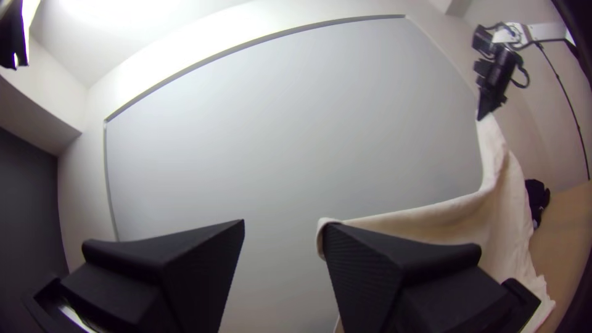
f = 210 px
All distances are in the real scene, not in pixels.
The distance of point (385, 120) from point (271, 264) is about 65.0cm.
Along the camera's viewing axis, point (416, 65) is 79.2cm out.
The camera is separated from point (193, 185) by 70.2cm.
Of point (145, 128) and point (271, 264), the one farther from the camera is point (145, 128).
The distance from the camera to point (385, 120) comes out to 71.9cm.
